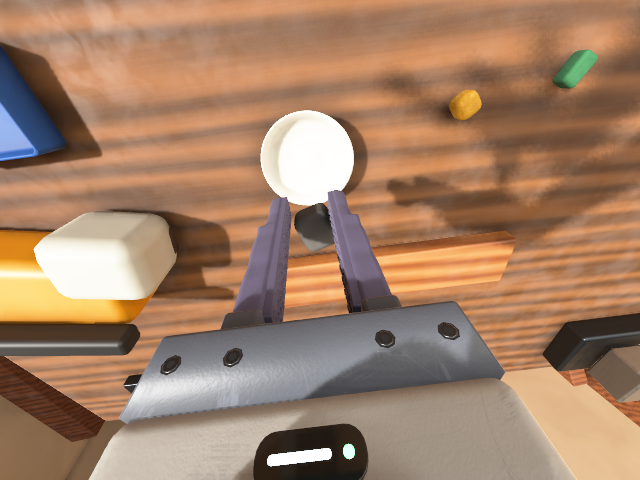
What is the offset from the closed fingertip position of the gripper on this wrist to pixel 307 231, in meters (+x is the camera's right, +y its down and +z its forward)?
(-0.001, 0.019, -0.003)

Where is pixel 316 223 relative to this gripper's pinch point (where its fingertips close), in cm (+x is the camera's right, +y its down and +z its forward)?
(0.5, 1.4, -0.6)

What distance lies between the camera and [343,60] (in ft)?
0.824

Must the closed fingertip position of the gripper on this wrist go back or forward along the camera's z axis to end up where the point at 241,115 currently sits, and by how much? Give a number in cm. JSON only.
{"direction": "forward", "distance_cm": 10.7}

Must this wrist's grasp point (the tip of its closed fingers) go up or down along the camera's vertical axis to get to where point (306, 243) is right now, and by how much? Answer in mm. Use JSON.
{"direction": "down", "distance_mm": 27}

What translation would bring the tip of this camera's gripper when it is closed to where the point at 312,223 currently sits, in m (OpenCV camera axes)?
(0.003, 0.014, -0.006)

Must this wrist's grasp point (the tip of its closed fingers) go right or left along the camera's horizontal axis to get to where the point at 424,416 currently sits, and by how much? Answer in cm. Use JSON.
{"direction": "right", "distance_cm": 2.7}

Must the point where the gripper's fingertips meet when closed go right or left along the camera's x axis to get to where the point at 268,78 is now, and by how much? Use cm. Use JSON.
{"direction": "left", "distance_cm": 4.8}

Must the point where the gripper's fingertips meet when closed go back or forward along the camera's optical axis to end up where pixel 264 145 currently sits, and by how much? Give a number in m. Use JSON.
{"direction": "forward", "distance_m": 0.099}

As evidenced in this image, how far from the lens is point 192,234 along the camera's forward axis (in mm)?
357

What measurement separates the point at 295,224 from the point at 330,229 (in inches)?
0.97

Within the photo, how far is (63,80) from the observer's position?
0.806 feet

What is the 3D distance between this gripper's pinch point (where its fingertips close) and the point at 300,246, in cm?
22.0

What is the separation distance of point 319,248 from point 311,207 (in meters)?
0.030

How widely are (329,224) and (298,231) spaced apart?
0.87 inches

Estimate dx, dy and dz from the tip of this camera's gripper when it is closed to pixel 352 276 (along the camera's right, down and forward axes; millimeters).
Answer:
(20, 39, -76)

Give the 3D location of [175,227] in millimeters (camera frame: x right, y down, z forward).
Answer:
(-214, -19, 349)

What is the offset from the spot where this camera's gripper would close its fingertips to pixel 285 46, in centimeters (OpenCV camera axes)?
(-2.8, -17.4, 7.6)

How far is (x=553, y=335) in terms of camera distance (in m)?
0.577

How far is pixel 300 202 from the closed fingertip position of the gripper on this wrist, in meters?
0.144
